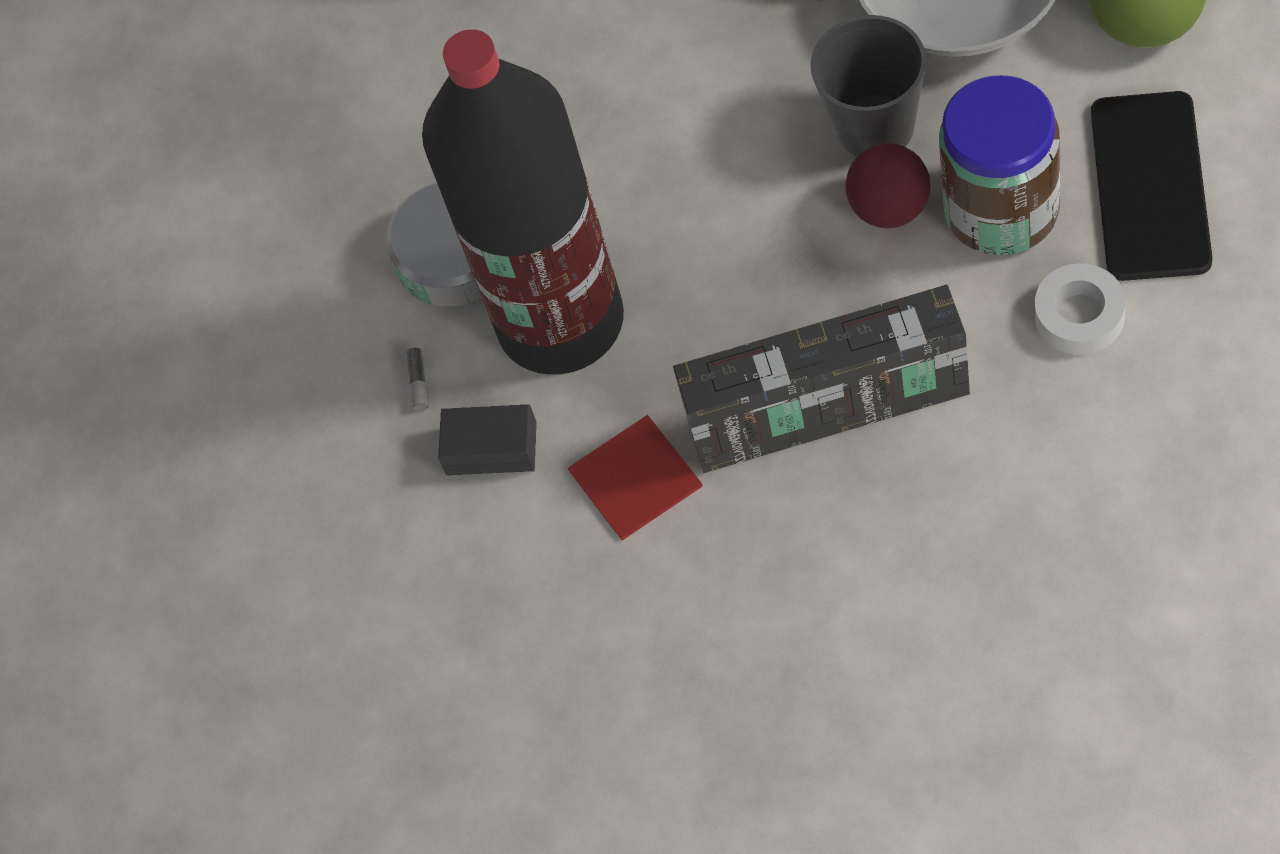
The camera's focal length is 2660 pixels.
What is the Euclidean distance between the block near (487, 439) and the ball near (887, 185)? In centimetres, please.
~31cm.
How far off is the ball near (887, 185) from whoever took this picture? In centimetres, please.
~174cm.
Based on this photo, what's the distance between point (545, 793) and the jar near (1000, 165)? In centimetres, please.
~48cm.
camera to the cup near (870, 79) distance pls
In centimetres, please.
~182cm.
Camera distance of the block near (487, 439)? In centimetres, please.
~173cm.
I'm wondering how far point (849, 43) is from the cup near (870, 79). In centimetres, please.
~4cm.
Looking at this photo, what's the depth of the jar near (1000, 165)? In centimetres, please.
~167cm.
